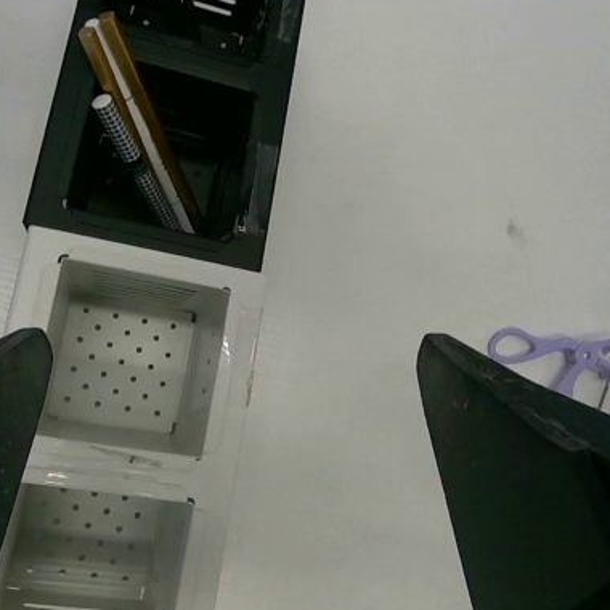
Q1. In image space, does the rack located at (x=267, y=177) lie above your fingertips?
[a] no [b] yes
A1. [b]

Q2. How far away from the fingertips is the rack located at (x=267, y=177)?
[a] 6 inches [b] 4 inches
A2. [a]

